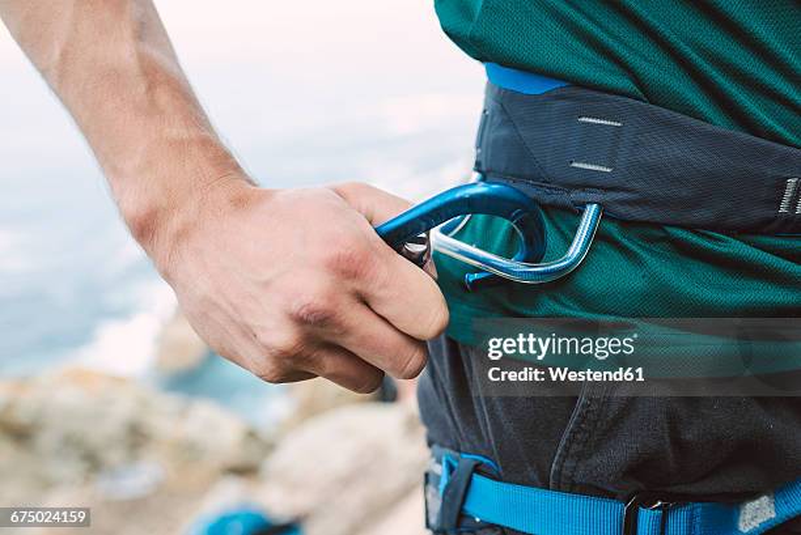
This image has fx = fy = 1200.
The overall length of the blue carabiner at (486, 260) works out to 3.9 inches.
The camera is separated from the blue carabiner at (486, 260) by 22.3 inches.
